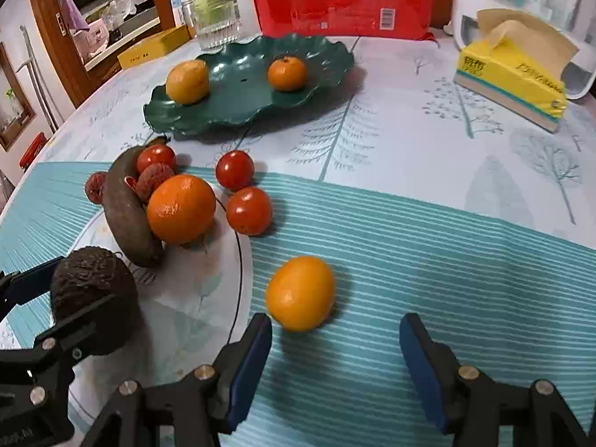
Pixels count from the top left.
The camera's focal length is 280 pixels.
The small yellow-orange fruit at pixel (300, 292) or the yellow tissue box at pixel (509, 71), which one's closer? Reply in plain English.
Measured from the camera, the closer of the yellow tissue box at pixel (509, 71) and the small yellow-orange fruit at pixel (300, 292) is the small yellow-orange fruit.
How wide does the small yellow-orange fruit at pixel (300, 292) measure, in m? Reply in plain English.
The span of the small yellow-orange fruit at pixel (300, 292) from edge to edge is 0.032 metres.
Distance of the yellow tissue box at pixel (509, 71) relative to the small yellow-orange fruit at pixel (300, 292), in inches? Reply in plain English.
The distance of the small yellow-orange fruit at pixel (300, 292) from the yellow tissue box at pixel (509, 71) is about 11.8 inches.
